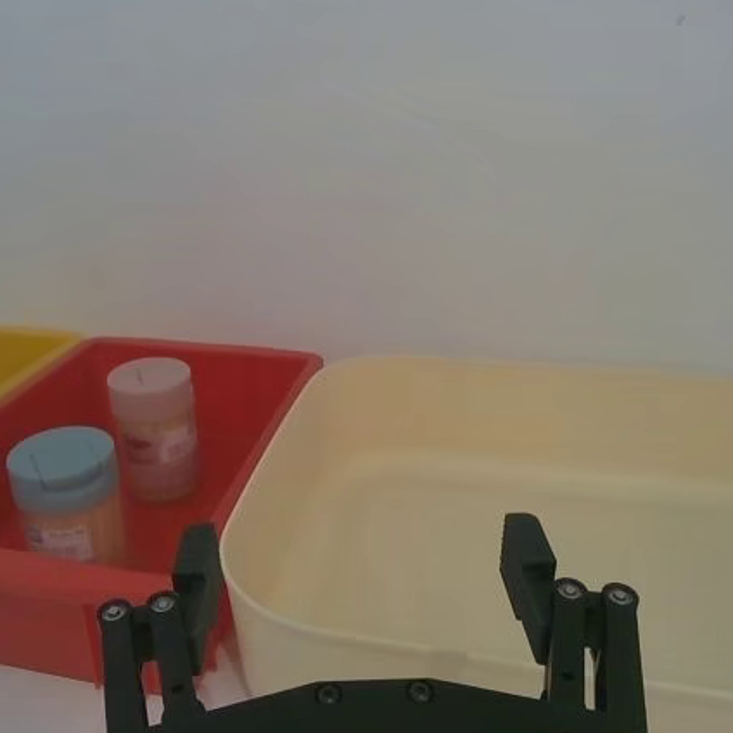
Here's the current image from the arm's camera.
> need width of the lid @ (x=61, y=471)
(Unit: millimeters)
48 millimetres.
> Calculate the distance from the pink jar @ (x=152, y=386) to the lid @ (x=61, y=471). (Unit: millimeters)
93 millimetres.
